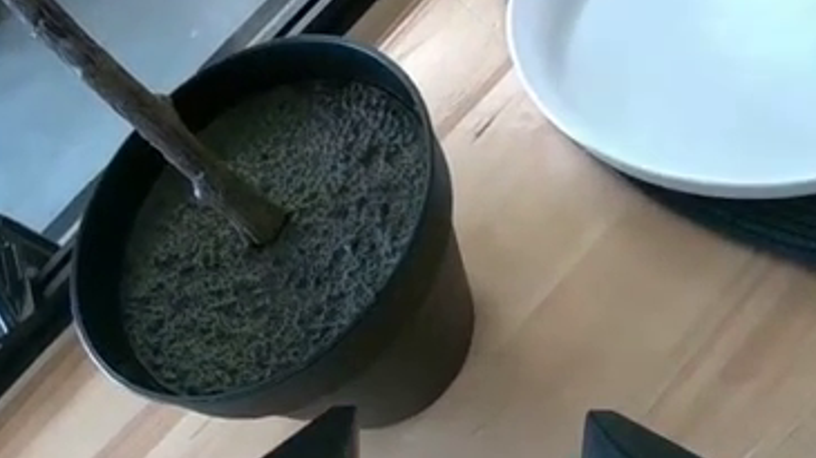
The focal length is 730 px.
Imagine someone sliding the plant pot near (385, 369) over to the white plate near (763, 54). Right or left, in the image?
Right.

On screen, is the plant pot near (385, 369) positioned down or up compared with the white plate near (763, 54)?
Down.

